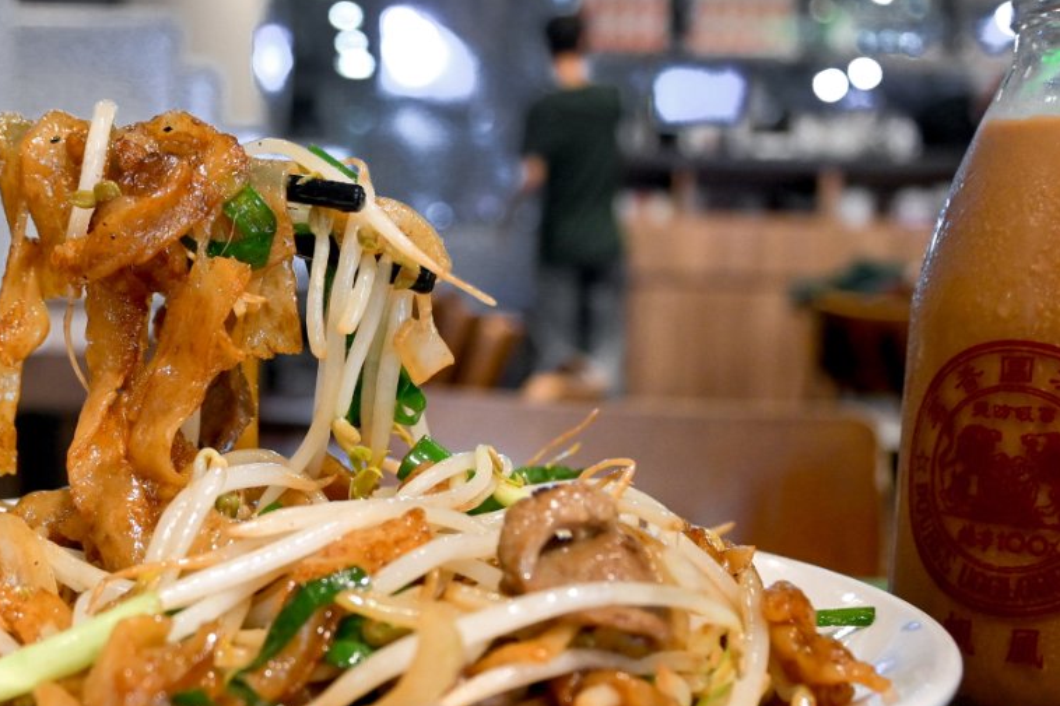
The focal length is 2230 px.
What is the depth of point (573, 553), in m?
0.365
